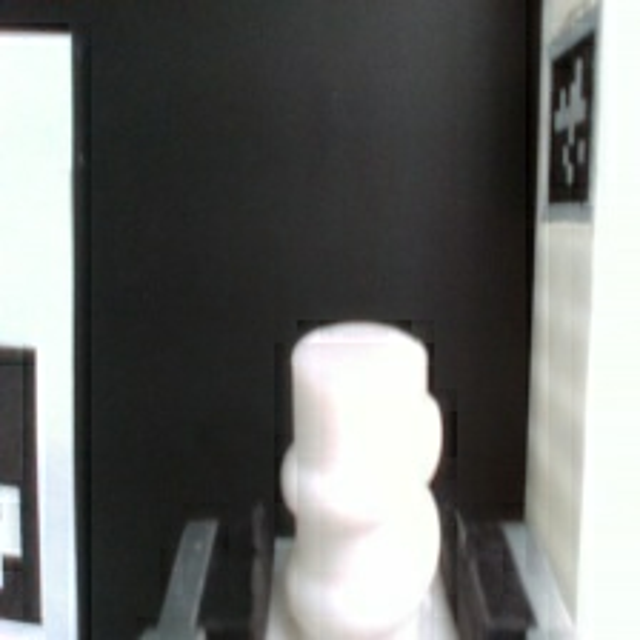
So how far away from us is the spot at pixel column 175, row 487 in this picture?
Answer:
0.130 m from the camera.
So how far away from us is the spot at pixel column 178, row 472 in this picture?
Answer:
0.130 m from the camera.
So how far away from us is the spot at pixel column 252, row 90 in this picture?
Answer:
0.122 m from the camera.
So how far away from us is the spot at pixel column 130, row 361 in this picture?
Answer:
0.129 m from the camera.
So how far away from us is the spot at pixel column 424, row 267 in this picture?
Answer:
0.122 m from the camera.
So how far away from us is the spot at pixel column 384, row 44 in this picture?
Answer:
0.119 m from the camera.
